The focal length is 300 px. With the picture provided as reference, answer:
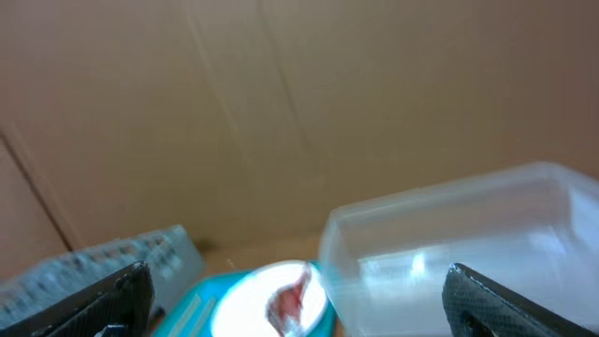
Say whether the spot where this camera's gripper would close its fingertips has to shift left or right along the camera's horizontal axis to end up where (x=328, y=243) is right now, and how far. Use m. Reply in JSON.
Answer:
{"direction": "right", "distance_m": 0.044}

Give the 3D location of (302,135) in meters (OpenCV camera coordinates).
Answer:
(0.012, -0.066, 0.626)

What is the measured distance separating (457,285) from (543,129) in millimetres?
586

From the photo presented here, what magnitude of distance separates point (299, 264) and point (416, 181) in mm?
284

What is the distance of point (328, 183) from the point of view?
0.65 meters

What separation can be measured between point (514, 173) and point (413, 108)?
0.20 m

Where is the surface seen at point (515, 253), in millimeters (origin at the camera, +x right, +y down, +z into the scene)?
(302, 119, 416)

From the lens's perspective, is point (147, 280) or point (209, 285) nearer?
point (147, 280)

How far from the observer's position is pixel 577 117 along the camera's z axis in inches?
19.83

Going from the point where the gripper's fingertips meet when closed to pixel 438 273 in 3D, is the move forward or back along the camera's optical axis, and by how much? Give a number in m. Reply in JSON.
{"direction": "forward", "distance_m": 0.339}

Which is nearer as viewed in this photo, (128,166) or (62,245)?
(128,166)

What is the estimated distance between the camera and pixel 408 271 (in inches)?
18.10

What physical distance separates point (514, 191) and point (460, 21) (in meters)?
0.28

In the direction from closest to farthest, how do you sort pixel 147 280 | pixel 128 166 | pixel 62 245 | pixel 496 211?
pixel 147 280
pixel 496 211
pixel 128 166
pixel 62 245

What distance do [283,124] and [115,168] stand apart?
0.47 m

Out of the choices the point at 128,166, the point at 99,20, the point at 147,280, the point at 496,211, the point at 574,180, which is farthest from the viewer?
the point at 128,166

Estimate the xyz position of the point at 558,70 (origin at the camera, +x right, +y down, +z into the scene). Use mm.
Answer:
(424, -157, 488)

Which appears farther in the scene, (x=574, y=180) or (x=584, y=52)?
(x=584, y=52)

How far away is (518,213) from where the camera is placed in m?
0.43

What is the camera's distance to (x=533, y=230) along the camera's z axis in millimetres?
432

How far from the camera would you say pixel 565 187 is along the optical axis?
1.225 feet

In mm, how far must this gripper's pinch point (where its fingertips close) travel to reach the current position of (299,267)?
454

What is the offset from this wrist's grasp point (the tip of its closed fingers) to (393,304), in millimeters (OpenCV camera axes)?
(102, 110, 223)

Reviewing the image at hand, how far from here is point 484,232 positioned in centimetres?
45.7

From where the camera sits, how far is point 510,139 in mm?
538

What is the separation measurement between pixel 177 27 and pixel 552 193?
0.69m

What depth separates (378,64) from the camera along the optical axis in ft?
1.79
